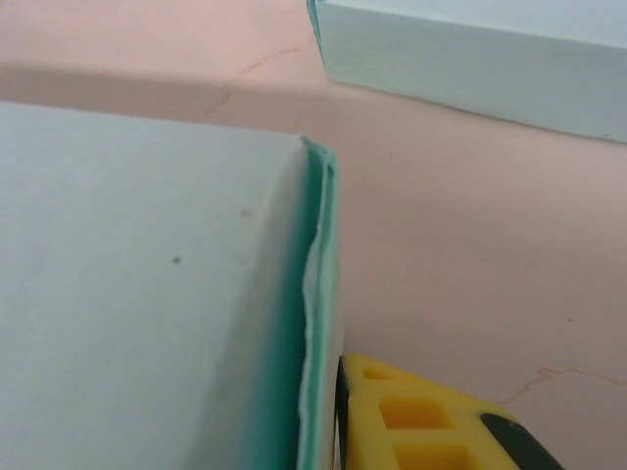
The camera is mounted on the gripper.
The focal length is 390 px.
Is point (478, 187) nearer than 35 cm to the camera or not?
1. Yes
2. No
1.
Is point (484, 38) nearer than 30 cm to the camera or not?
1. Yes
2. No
1.
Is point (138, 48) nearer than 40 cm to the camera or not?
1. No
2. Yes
2.
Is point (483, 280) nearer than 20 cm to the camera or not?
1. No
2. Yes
2.
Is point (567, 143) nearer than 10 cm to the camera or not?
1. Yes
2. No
2.
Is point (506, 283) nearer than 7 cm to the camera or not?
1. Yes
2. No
2.
